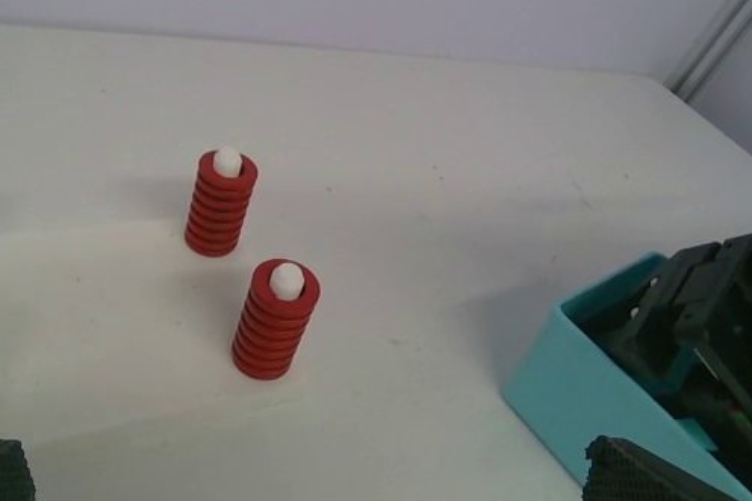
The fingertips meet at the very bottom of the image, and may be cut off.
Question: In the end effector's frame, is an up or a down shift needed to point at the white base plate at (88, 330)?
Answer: down

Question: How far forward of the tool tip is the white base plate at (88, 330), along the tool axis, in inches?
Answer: approximately 6.3in

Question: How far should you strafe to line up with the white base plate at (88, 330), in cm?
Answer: left 9.6cm

